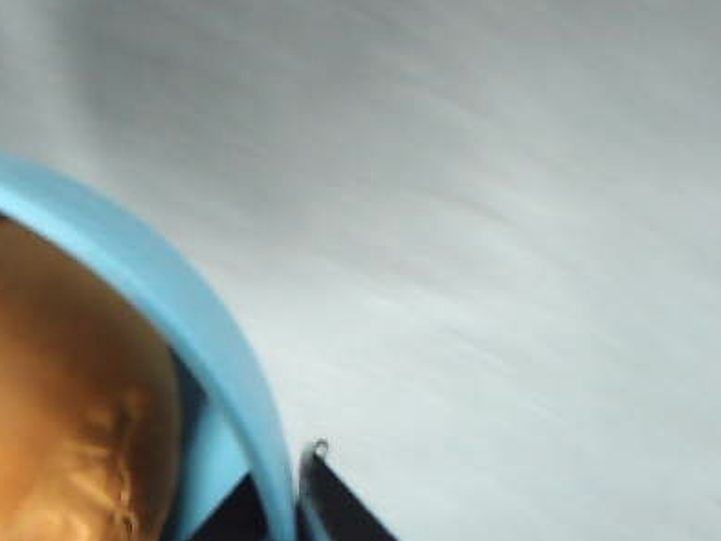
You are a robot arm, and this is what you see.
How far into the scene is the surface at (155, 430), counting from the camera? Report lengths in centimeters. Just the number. 12.7
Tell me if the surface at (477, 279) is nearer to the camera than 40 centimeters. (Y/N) Y
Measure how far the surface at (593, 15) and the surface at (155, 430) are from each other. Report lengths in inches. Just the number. 5.9
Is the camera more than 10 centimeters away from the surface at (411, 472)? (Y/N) Y
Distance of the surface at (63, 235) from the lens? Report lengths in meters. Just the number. 0.093
